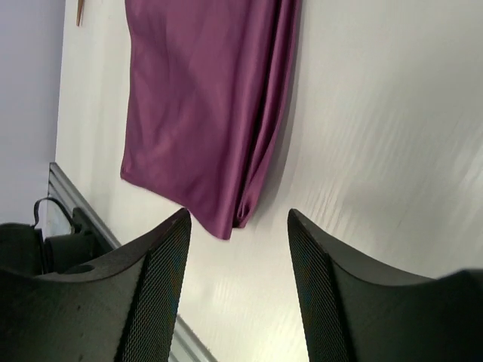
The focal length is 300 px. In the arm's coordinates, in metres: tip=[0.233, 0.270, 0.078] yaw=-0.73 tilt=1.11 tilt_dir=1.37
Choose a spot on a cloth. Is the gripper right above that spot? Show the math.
Cloth: pixel (212, 59)
Going straight down, the gripper lands at: (308, 209)
Gap right in the picture ≈ -0.089 m
Gap up in the picture ≈ 0.123 m
Picture right, in the arm's axes = (cos(yaw), sin(yaw)) = (cos(-0.73), sin(-0.73)) = (0.745, -0.667)
Picture up, in the arm's axes = (-sin(yaw), cos(yaw)) = (0.667, 0.745)
Move = gap right × picture right + gap up × picture up = -0.089 × (0.745, -0.667) + 0.123 × (0.667, 0.745) = (0.016, 0.151) m
Target = tip + move = (0.233, 0.270) + (0.016, 0.151) = (0.249, 0.421) m
Length of the move = √(0.016² + 0.151²) = 0.152 m
Lined up (within 0.02 m)? 0.152 ≥ 0.02, so no
